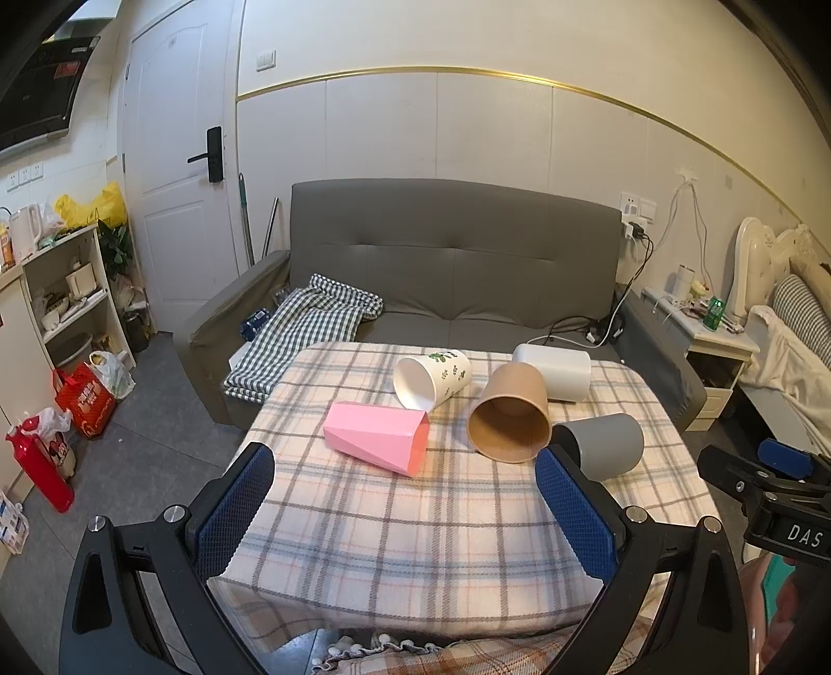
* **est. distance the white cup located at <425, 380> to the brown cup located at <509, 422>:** 115 mm
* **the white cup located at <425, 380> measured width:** 60 mm
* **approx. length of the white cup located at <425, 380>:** 97 mm
